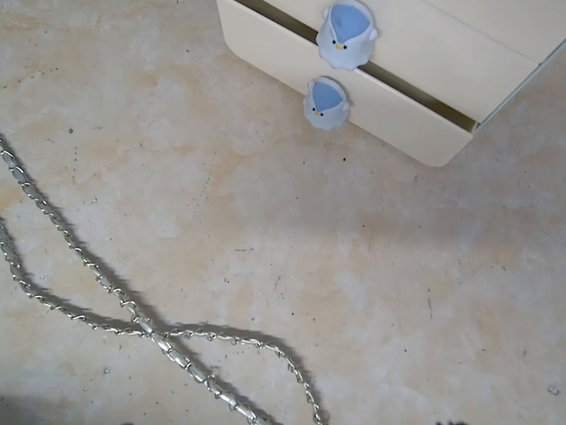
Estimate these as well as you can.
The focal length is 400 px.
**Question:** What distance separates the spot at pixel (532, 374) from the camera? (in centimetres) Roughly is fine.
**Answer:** Roughly 25 cm.

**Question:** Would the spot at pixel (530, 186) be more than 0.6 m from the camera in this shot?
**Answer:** no

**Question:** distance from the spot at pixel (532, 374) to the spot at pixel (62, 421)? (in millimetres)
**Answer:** Approximately 289 mm.

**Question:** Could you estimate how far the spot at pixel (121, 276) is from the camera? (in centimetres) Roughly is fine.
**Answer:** The spot at pixel (121, 276) sits about 25 cm away.

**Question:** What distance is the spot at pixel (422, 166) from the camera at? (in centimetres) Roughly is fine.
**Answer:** The camera is 28 cm from the spot at pixel (422, 166).

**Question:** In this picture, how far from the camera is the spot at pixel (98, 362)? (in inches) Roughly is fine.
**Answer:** It's roughly 9 in from the lens.

